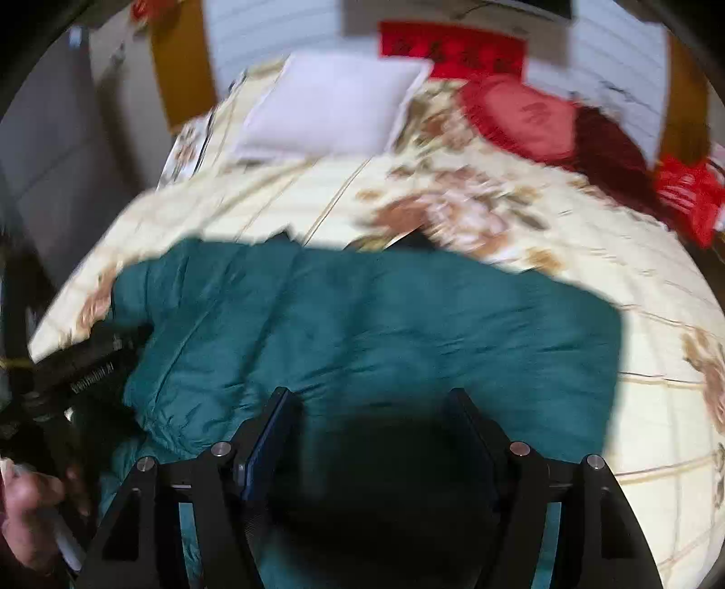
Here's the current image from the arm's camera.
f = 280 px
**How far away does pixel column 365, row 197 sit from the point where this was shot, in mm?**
374 mm

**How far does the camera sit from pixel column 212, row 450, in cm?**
6.9 cm

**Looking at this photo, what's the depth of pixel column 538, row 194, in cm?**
38.6 cm

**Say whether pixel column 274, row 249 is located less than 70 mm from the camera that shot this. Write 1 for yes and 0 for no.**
0

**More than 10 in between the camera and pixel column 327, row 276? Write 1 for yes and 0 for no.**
0

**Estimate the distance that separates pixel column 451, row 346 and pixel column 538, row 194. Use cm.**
43.2 cm

